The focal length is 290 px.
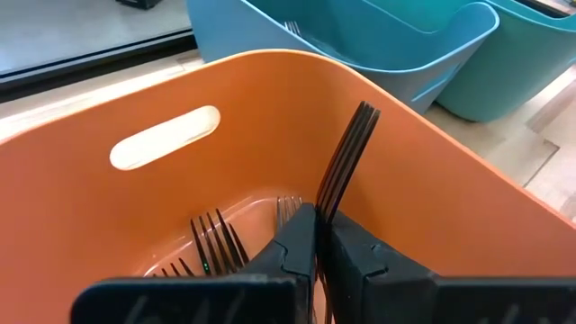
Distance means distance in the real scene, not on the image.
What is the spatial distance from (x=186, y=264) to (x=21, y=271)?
0.091 metres

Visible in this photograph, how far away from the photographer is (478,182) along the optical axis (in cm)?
13.0

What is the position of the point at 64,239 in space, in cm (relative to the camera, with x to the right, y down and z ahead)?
(-10.6, 3.5, 13.5)

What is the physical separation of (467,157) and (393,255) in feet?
0.287

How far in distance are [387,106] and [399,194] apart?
0.171 feet

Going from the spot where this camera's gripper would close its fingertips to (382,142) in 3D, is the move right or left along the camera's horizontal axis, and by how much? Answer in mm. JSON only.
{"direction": "right", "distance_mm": 41}

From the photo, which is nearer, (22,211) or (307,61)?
(22,211)

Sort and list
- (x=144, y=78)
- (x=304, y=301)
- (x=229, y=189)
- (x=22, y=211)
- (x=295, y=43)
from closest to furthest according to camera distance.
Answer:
(x=304, y=301)
(x=22, y=211)
(x=295, y=43)
(x=229, y=189)
(x=144, y=78)

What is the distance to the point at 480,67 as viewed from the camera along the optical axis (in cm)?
27.8

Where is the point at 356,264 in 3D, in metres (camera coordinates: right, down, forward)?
(0.014, 0.022, 0.063)

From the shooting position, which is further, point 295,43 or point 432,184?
point 295,43

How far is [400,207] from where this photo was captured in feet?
0.558

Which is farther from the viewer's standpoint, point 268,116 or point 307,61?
point 268,116

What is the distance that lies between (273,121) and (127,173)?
0.295 feet

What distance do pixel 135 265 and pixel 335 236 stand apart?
15.7 centimetres

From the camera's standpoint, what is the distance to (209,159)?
0.187 metres

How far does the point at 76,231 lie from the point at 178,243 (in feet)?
0.226

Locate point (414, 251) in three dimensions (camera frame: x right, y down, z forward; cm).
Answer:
(7.5, 5.2, 17.5)

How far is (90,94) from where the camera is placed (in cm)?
29.7

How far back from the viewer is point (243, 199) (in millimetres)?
226

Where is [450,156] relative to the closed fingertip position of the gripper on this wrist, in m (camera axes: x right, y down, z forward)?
(0.065, -0.023, 0.026)

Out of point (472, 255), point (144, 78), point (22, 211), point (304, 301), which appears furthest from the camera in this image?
point (144, 78)

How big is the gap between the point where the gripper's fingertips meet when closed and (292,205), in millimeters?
122

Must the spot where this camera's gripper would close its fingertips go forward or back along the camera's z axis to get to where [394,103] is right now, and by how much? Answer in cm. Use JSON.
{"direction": "forward", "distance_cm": 3.6}

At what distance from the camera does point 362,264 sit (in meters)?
0.063

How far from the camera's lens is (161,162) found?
165 mm

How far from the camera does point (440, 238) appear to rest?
15.8 centimetres
